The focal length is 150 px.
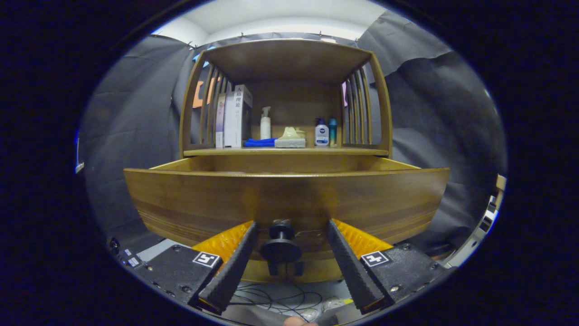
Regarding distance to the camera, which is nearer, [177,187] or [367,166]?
[177,187]

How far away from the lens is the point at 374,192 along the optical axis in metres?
0.136

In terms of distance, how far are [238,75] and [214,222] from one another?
647 mm

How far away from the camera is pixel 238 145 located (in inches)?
18.77

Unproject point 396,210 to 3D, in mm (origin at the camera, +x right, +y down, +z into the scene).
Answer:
(133, 68, 143)

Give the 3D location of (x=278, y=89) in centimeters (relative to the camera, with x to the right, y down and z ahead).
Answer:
(-7.1, -39.9, 58.9)

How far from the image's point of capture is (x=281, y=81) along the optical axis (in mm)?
581

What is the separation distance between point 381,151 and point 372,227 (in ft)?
0.809

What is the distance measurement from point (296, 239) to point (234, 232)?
71 mm

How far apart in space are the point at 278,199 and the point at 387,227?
0.502ft

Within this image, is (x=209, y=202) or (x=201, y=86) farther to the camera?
(x=201, y=86)

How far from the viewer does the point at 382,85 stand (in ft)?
0.989

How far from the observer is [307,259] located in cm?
14.7

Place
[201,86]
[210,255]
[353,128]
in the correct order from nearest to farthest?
[210,255] < [353,128] < [201,86]

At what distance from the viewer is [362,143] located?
0.468m

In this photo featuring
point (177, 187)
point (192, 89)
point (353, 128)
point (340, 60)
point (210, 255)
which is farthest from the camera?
point (353, 128)

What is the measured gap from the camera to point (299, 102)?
60.5cm

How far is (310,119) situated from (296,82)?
225 mm

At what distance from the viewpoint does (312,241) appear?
0.471 feet

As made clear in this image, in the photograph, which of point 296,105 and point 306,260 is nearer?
point 306,260

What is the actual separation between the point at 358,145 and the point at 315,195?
0.423 metres

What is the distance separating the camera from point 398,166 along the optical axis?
0.224 meters

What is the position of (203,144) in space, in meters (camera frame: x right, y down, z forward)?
(-0.286, -0.072, 0.393)
